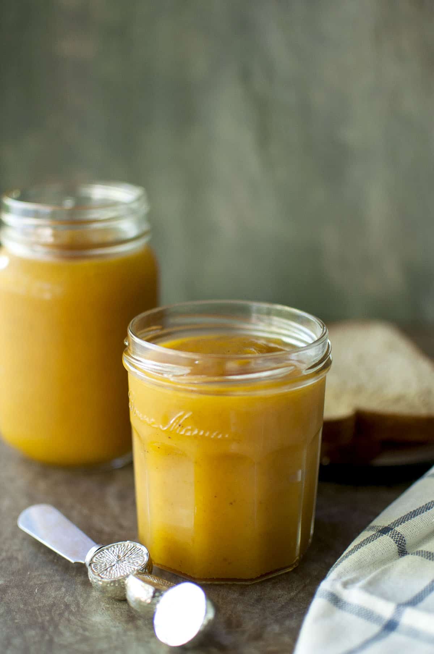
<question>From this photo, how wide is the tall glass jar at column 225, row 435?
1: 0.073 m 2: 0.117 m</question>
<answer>1</answer>
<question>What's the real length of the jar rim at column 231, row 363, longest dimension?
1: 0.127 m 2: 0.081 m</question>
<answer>2</answer>
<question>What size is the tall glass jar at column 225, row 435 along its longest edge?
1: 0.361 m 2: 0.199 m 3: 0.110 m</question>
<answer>3</answer>
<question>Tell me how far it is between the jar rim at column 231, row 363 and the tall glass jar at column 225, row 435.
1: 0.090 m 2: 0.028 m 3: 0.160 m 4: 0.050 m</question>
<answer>2</answer>
